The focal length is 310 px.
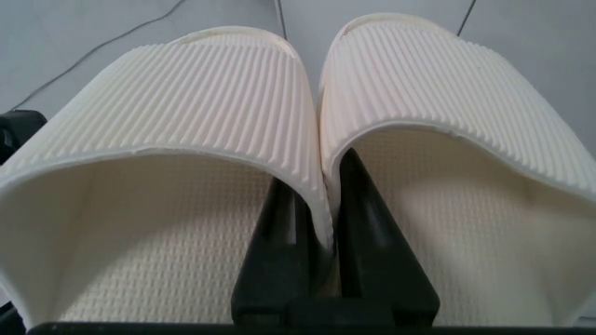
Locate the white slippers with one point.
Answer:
[206,121]

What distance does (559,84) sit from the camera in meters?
0.370

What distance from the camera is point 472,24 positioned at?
0.422 meters

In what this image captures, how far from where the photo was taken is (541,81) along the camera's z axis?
38.1 centimetres

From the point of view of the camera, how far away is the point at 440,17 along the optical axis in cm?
44.5

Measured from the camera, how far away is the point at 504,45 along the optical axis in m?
0.402

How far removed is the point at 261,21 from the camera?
86.2 centimetres
